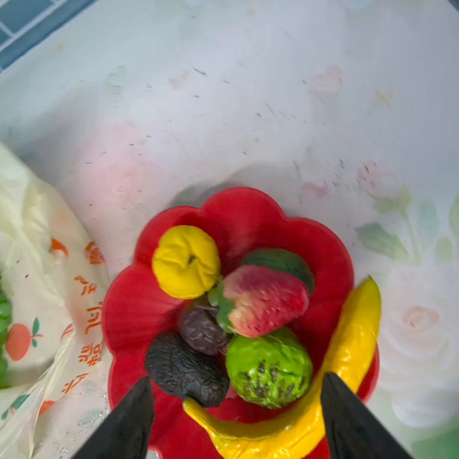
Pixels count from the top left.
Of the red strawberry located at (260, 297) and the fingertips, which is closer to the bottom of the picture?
The fingertips are nearer the bottom of the picture than the red strawberry located at (260, 297).
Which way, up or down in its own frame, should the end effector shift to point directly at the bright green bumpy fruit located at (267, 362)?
To aim directly at the bright green bumpy fruit located at (267, 362), the end effector must shift, in its own frame, down.
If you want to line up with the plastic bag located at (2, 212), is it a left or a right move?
Left, I think.
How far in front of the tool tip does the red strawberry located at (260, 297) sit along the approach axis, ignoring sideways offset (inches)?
About 3.4 in along the axis.
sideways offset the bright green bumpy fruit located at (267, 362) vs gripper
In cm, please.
2.8 cm right to line up with the bright green bumpy fruit located at (267, 362).
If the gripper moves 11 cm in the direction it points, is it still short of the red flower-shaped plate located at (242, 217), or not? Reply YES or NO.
YES
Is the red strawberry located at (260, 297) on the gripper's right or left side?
For the red strawberry located at (260, 297), it's right.
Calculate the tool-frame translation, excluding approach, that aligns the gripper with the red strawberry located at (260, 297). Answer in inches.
To line the gripper up with the red strawberry located at (260, 297) in its own frame, it should move 0.8 in right and 1.2 in down.
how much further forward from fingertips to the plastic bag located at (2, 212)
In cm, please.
About 19.5 cm, forward only.
